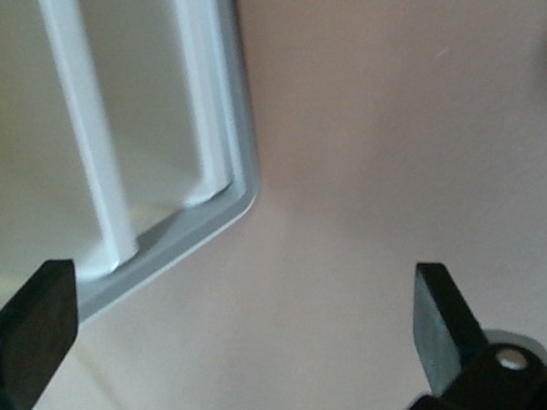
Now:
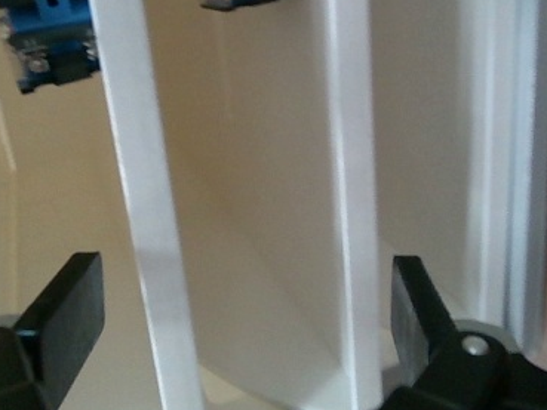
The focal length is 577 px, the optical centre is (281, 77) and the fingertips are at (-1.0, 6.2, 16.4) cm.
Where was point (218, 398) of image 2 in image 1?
[1, 289]
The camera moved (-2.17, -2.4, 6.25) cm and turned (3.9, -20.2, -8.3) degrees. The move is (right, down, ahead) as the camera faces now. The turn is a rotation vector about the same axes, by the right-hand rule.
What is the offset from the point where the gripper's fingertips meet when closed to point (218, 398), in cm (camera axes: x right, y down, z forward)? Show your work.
Match in image 1: (1, 289)
Lens distortion: small
With the camera's turn undone = (1, 289) rotated by (-3.9, 20.2, 8.3) degrees = (192, 284)
Shift in y = 284 - 398 = -114 px
Pixels from centre = 284 - 77 = 207 px
Depth = (focal length * move down - pixels from centre * move ahead) / shift = (577 * (-2.4) - 207 * 6.25) / (-114) = (-1384.8 - 1293.75) / (-114) = -2678.55 / (-114) = 23.5 cm
Right of the camera: about -2.6 cm
Down from the camera: about 13.3 cm
Offset = (right, down, depth) - fingertips = (-2.6, 13.3, 23.5) - (-1.0, 6.2, 16.4) = (-1.6, 7.1, 7.1) cm
Between the fingers? no
